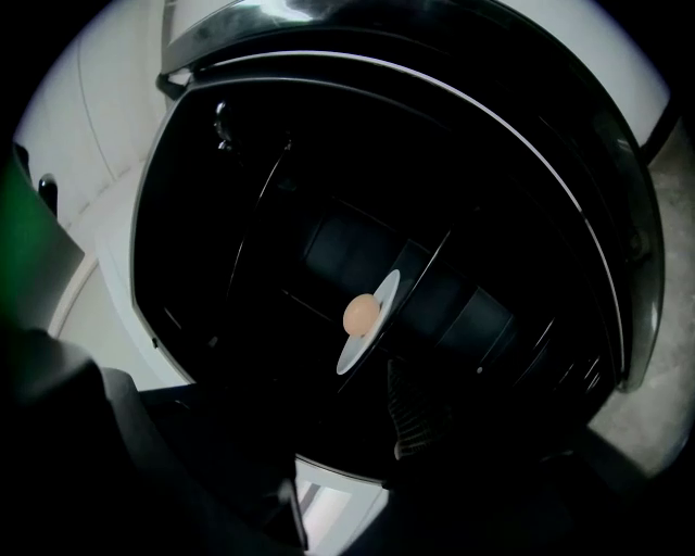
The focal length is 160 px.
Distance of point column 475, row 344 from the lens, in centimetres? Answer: approx. 38.5 centimetres
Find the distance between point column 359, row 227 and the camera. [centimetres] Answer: approx. 37.1 centimetres
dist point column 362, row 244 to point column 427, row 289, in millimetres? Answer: approx. 191 millimetres
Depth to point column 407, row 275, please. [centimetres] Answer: approx. 37.3 centimetres
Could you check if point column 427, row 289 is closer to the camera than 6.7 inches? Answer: no
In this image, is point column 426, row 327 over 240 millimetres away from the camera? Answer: yes
